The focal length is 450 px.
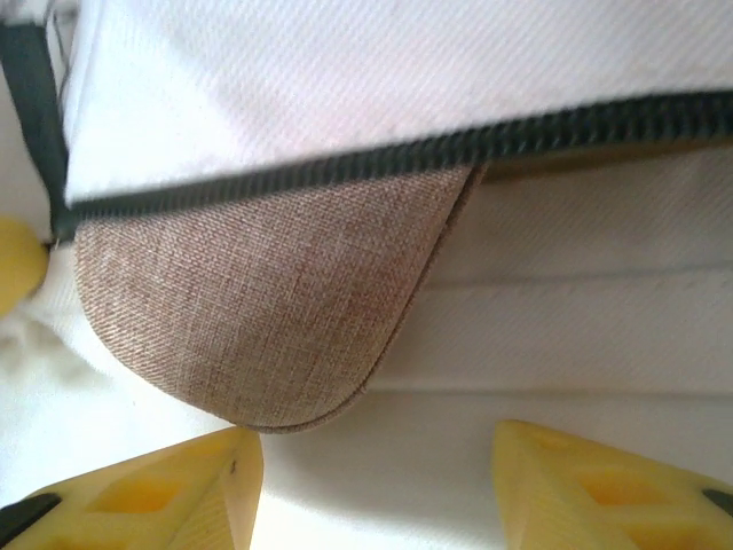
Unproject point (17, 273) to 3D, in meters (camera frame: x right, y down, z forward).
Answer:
(-0.079, -0.001, 0.102)

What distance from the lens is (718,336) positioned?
0.082 meters

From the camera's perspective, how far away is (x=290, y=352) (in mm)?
78

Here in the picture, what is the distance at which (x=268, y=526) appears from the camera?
111 millimetres

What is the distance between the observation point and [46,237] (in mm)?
114

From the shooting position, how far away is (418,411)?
0.327 ft

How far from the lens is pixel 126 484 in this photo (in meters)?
0.070

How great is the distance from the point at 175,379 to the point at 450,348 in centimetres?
5.5

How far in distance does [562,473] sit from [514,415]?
0.026m

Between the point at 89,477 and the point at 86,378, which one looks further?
the point at 86,378

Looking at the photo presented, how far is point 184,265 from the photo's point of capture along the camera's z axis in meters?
0.076

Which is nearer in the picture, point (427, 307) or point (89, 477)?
point (89, 477)

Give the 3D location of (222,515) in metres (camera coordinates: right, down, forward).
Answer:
(-0.023, 0.038, 0.072)

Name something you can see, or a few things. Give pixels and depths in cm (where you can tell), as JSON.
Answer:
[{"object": "dark zipper", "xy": [401, 155]}, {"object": "brown woven pouch", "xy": [253, 311], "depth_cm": 7.5}]

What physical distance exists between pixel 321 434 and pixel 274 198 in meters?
0.061

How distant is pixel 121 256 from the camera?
78 mm

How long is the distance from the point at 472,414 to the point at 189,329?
60mm

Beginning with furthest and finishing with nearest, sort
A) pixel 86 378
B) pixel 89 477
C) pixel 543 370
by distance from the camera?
pixel 86 378 → pixel 543 370 → pixel 89 477
